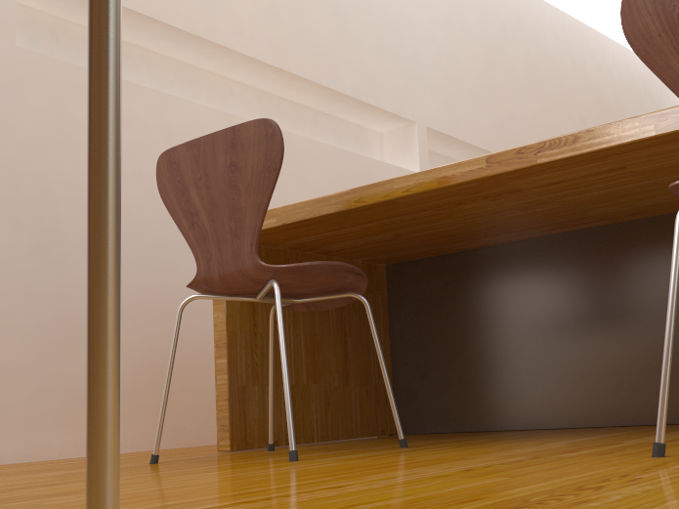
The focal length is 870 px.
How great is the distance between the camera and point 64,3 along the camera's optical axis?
2.92 m

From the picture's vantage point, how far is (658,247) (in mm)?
2299

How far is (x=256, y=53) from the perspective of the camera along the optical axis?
11.3 feet

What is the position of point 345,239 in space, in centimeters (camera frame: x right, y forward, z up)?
(2, 242, 4)

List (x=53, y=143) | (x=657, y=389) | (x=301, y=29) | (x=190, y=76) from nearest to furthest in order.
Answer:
(x=657, y=389)
(x=53, y=143)
(x=190, y=76)
(x=301, y=29)

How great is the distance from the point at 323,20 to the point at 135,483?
286cm

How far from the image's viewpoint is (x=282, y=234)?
231cm

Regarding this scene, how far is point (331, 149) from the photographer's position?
371cm

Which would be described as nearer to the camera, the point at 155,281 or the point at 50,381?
the point at 50,381

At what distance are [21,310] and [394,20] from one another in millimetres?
2485

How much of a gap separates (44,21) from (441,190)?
1718mm

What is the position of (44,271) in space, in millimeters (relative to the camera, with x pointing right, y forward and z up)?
(-858, 2565, -49)

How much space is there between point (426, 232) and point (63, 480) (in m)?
1.21

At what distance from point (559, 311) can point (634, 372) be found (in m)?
0.28

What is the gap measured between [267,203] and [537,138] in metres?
3.87

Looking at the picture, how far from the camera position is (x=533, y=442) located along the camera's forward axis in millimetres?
1783

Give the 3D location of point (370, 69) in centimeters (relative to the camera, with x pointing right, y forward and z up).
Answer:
(15, 403, 86)

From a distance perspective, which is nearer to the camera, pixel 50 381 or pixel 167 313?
pixel 50 381

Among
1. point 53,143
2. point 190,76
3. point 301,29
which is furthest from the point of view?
point 301,29

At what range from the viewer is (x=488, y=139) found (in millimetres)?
4825

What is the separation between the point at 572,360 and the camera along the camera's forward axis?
2423 mm

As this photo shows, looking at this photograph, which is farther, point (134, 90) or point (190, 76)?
point (190, 76)

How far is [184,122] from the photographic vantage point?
10.1ft
